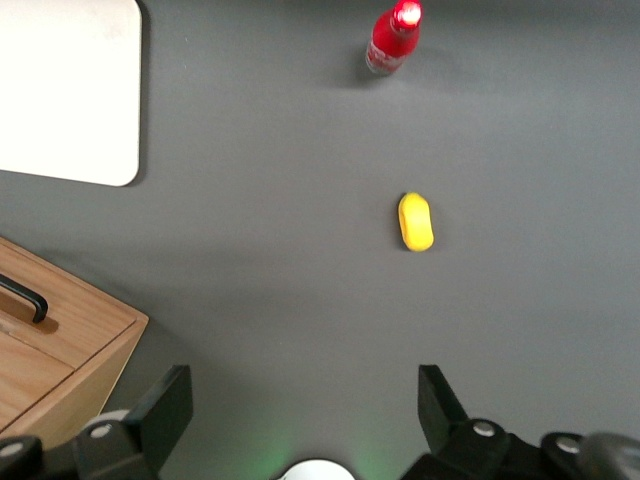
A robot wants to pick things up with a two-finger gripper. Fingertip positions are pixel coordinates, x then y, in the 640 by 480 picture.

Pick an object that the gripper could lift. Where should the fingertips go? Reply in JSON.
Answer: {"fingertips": [[392, 224], [433, 217]]}

